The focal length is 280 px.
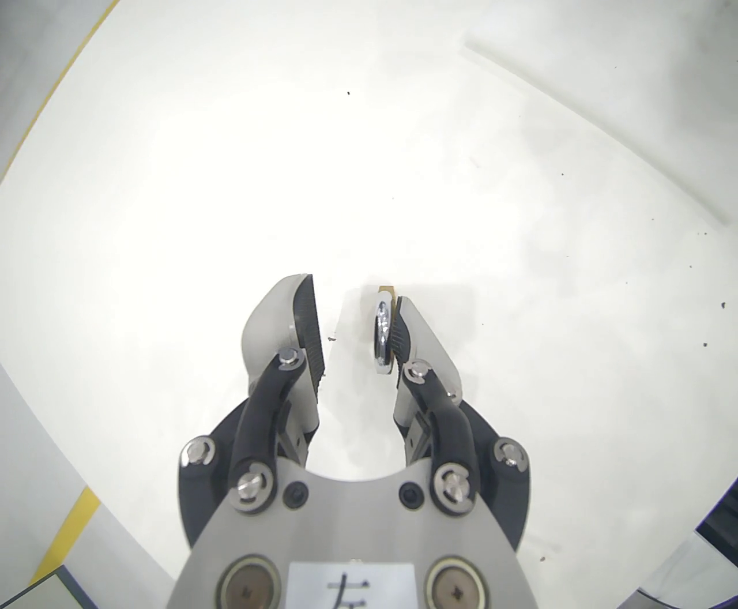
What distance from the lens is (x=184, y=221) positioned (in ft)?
0.63

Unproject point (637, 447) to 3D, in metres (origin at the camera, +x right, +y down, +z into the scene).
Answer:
(0.168, 0.086, 0.152)

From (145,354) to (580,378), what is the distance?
0.29m

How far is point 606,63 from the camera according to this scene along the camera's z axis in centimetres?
15.1

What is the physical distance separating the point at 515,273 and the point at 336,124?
14.7 cm

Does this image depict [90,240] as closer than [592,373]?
No

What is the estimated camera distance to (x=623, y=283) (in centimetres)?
15.3

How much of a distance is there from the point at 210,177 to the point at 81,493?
0.28 meters

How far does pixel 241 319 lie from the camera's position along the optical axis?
0.18 meters

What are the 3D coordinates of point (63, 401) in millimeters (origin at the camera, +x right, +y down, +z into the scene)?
(-239, 79, 206)

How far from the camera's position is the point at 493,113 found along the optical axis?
16.2cm

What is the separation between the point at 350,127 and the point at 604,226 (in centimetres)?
16.6

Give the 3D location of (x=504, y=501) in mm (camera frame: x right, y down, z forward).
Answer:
(35, 47, 63)

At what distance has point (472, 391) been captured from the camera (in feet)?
0.54

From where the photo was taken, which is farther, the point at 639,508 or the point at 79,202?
the point at 79,202

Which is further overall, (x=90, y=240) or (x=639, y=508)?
(x=90, y=240)

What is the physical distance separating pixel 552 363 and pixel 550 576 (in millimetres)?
140

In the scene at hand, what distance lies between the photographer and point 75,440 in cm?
20.4

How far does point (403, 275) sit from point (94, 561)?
0.36 metres

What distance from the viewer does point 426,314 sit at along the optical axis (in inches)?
6.64

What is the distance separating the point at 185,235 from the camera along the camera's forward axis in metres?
0.19
